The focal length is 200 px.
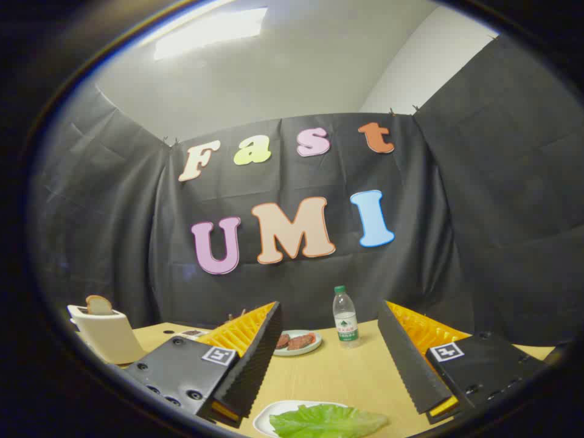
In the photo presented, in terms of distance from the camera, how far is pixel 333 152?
109.9 cm

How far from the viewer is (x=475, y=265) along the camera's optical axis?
545 millimetres

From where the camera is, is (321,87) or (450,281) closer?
(450,281)

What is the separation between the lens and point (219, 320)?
855 millimetres

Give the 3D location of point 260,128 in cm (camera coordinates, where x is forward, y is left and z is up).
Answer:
(127.9, 25.6, 72.7)

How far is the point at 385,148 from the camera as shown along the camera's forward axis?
1046 mm

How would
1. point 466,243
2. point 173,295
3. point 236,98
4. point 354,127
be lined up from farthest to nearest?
point 236,98 → point 354,127 → point 173,295 → point 466,243

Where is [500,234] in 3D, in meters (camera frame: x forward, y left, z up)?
(0.434, -0.763, -0.058)

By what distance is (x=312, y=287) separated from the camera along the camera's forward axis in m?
0.852

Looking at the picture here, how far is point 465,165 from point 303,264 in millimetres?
944

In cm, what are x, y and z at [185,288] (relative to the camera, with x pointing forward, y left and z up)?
(93.1, 61.2, -41.5)

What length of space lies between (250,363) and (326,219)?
91.6cm

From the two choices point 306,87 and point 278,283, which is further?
point 306,87

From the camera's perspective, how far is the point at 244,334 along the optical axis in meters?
0.096

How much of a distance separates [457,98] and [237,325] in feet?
4.135

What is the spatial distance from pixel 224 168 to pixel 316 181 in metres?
0.594

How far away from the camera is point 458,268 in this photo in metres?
0.626

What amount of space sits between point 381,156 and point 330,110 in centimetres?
193.5

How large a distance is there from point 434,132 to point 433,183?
384mm

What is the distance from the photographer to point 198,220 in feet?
3.549

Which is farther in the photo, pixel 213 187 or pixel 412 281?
pixel 213 187

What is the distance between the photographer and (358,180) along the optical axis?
1010mm

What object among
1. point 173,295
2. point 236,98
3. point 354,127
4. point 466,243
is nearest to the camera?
point 466,243
